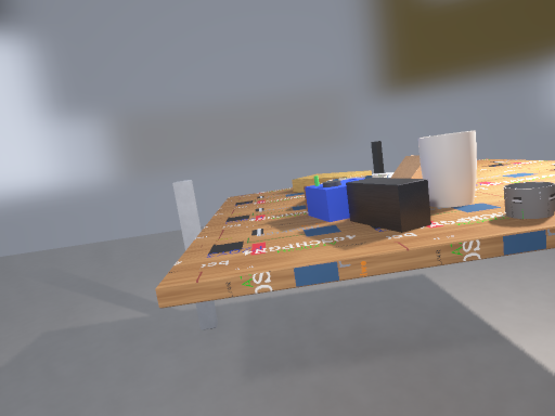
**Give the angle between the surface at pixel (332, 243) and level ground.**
approx. 0°

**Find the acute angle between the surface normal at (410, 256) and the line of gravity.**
approx. 89°

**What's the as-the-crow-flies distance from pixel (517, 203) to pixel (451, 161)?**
approx. 14.7 cm

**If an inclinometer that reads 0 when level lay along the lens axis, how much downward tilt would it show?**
approx. 9°

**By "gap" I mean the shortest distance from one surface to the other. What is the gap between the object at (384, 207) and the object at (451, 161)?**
approx. 9.7 cm

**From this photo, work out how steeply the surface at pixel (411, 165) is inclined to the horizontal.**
approx. 46°

